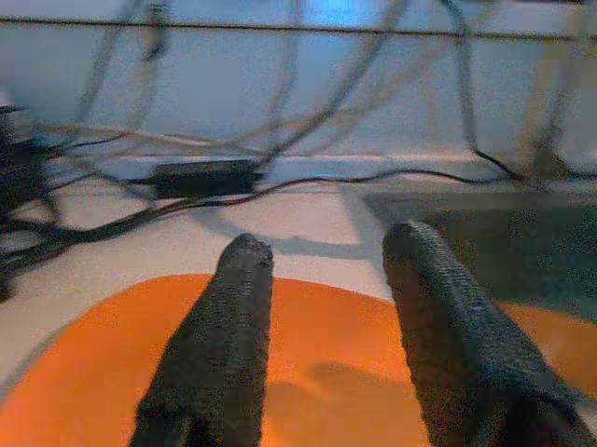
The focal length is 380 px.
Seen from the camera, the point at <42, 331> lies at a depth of 251 millimetres.
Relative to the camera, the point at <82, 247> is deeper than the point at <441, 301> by 290 millimetres.
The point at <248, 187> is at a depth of 494 millimetres.
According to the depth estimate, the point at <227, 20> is 437 millimetres from the camera.
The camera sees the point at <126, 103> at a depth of 471 millimetres.
